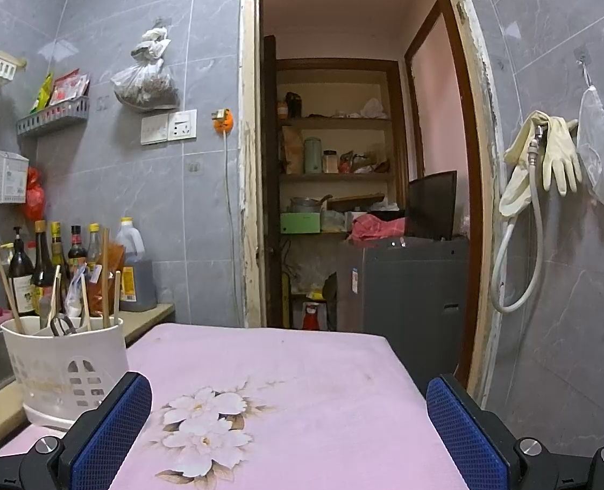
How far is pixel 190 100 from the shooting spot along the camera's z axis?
0.849m

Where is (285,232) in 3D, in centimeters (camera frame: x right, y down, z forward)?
(-9.8, -7.4, 201.7)

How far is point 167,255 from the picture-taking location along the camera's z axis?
2.875ft

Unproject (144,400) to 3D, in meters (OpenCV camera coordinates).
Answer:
(-0.053, 0.051, 0.093)

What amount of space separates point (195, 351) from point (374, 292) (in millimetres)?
848

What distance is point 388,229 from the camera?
183.1 centimetres

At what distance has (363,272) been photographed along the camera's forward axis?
1246 mm

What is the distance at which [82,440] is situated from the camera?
6.0cm

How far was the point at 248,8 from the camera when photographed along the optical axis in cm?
83.6

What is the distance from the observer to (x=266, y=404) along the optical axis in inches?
14.86

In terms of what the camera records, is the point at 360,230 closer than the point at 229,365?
No

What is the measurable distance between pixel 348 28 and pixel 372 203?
4.236 feet

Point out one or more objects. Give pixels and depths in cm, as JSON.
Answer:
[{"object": "caddy", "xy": [65, 367], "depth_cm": 26.0}, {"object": "doorway", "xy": [357, 163], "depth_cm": 215.6}, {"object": "cloth", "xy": [202, 426], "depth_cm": 31.5}]

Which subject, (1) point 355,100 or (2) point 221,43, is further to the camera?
(1) point 355,100

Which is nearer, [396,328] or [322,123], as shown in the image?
[396,328]

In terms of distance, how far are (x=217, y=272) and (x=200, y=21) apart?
791mm

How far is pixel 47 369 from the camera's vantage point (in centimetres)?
25.7

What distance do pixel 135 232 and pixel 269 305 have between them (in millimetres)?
450
